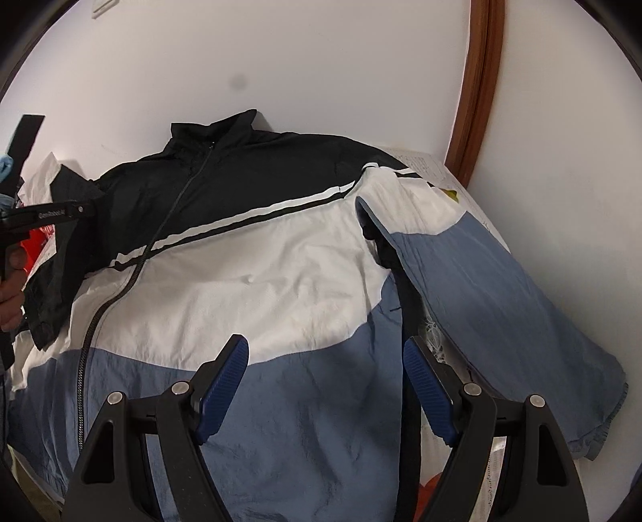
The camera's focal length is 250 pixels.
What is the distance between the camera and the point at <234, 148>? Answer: Approximately 16.6 in.
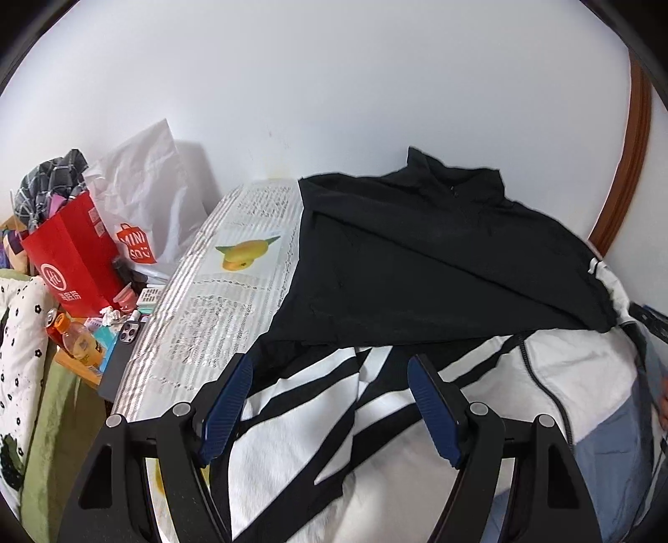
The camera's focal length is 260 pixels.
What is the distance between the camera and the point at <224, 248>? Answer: Approximately 12.0 in.
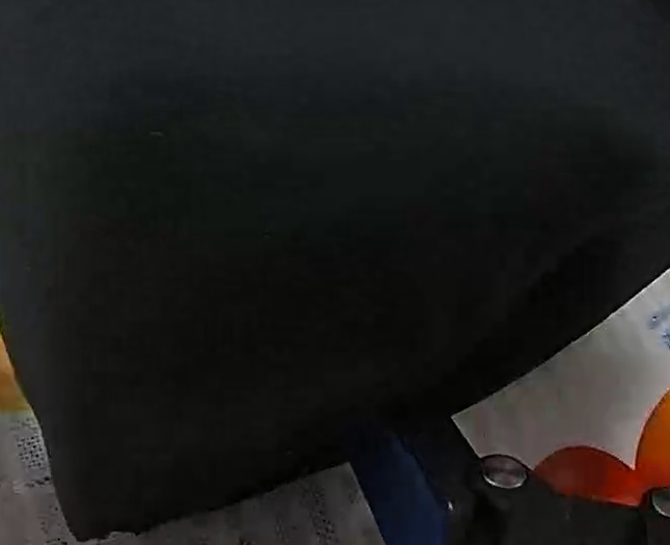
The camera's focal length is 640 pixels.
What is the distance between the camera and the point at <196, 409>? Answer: Approximately 3.6 in.
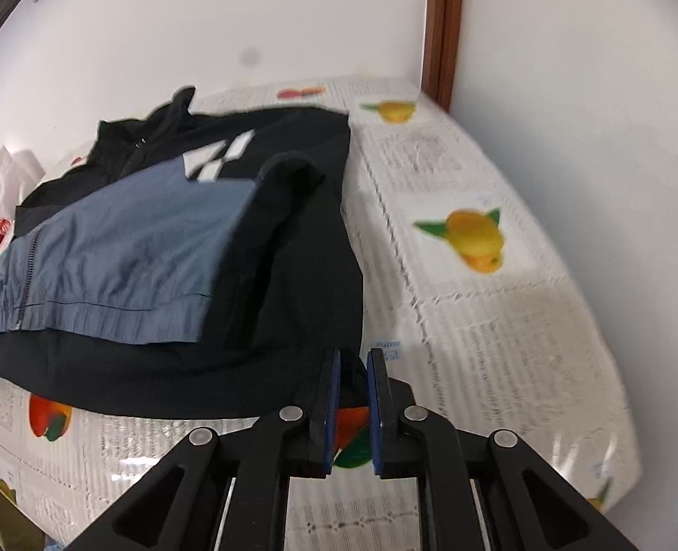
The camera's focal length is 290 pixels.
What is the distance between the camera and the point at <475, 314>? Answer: Approximately 6.9 in.
